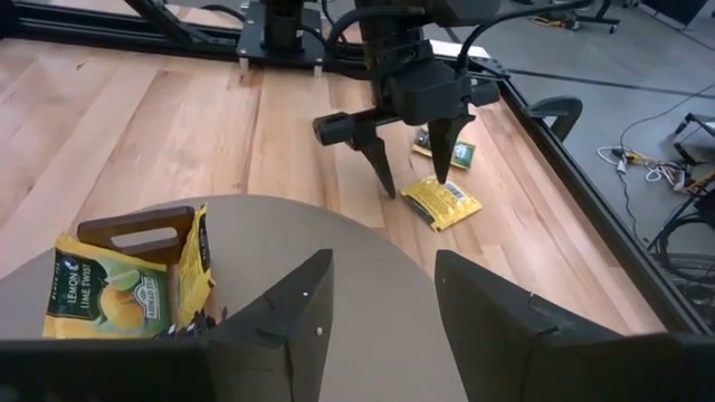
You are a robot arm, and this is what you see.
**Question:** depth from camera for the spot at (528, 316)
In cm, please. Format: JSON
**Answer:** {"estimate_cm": 6.6}

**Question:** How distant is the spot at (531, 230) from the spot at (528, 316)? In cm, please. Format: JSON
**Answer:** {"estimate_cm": 36.1}

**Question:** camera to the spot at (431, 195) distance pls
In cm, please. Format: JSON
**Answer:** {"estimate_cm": 39.2}

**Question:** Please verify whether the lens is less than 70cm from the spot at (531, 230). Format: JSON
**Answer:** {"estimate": true}

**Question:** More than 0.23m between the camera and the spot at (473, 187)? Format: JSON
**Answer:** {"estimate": true}

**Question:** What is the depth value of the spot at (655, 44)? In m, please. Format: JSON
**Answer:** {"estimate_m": 3.957}

